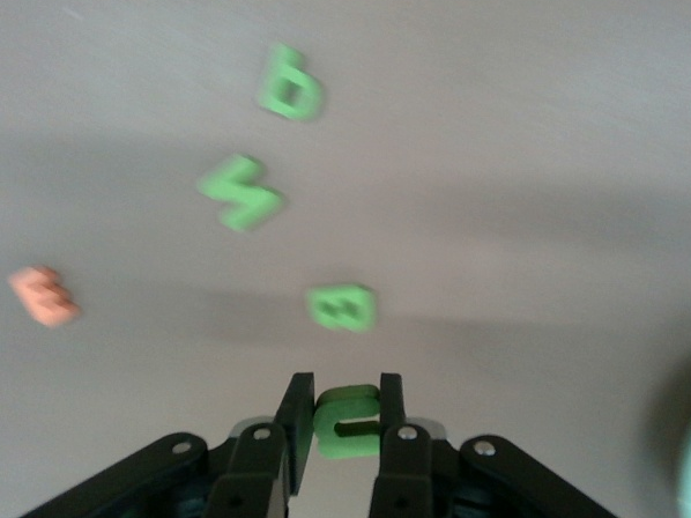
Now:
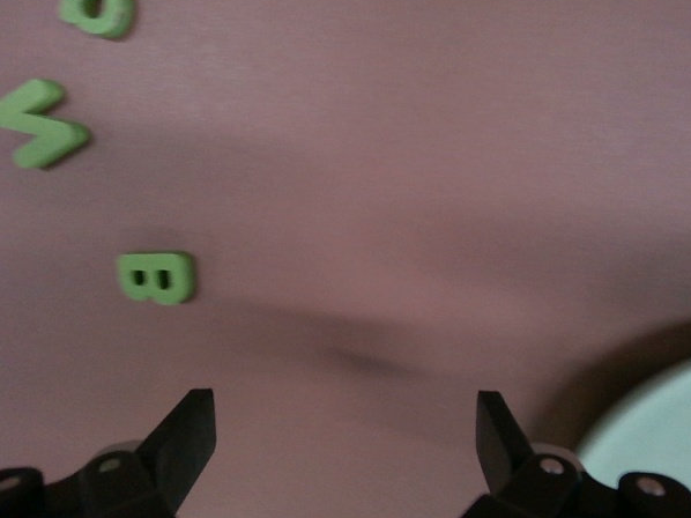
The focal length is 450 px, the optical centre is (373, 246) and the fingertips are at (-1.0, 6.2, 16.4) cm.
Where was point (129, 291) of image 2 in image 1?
[324, 322]
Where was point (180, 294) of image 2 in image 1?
[363, 320]
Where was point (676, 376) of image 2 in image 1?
out of view
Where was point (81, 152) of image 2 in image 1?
[275, 211]
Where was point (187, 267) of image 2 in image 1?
[366, 297]
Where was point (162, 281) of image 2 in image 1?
[348, 311]
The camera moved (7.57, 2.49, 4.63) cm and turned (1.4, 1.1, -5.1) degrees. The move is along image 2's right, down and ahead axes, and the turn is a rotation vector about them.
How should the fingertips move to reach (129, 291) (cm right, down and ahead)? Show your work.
In image 1: (324, 322)
Lens distortion: small
With the camera's turn undone = (324, 322) rotated by (-1.4, -1.1, 5.1) degrees = (308, 328)
Shift in x = 308 − 129 = 179 px
Pixels from centre = 308 − 373 = -65 px
Depth = (focal length × move right − pixels from centre × move ahead) ÷ shift = (450 × 7.57 − (-65) × 4.63) ÷ 179 = (3406.5 − (-300.95)) ÷ 179 = 3707.45 ÷ 179 = 20.7 cm
Right of the camera = (x − centre x) × depth ÷ focal length = (129 − 373) × 20.7 ÷ 450 = -11.2 cm
Down from the camera = (y − centre y) × depth ÷ focal length = (291 − 246) × 20.7 ÷ 450 = 2.1 cm
Offset = (right, down, depth) − fingertips = (-11.2, 2.1, 20.7) − (-1.0, 6.2, 16.4) = (-10.2, -4.1, 4.3) cm
Between the fingers? no
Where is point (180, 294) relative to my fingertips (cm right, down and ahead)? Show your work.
In image 1: (363, 320)
Lens distortion: small
With the camera's turn undone = (363, 320) rotated by (-1.4, -1.1, 5.1) degrees = (347, 330)
Shift in x = 347 − 180 = 167 px
Pixels from centre = 347 − 373 = -26 px
Depth = (focal length × move right − pixels from centre × move ahead) ÷ shift = (450 × 7.57 − (-26) × 4.63) ÷ 167 = (3406.5 − (-120.38)) ÷ 167 = 3526.88 ÷ 167 = 21.1 cm
Right of the camera = (x − centre x) × depth ÷ focal length = (180 − 373) × 21.1 ÷ 450 = -9.0 cm
Down from the camera = (y − centre y) × depth ÷ focal length = (294 − 246) × 21.1 ÷ 450 = 2.3 cm
Offset = (right, down, depth) − fingertips = (-9.0, 2.3, 21.1) − (-1.0, 6.2, 16.4) = (-8.0, -3.9, 4.7) cm
Between the fingers? no
